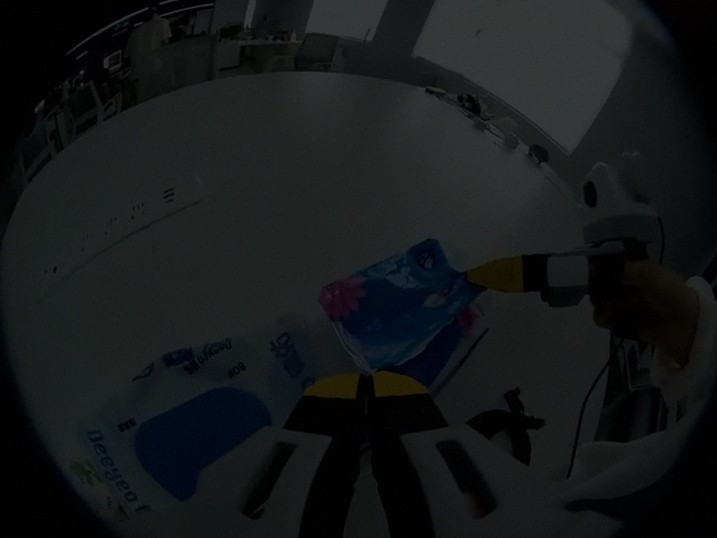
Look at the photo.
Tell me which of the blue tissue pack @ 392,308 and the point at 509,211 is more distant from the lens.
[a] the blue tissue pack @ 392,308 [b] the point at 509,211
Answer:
b
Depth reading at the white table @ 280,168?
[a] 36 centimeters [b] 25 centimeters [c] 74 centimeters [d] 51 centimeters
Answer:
b
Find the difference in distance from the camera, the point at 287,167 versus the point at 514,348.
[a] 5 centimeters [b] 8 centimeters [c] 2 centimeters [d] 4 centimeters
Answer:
a
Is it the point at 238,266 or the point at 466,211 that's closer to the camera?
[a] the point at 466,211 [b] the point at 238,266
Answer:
b
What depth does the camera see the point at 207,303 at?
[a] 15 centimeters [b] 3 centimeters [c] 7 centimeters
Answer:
a
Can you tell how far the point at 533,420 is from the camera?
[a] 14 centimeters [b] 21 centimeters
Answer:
a
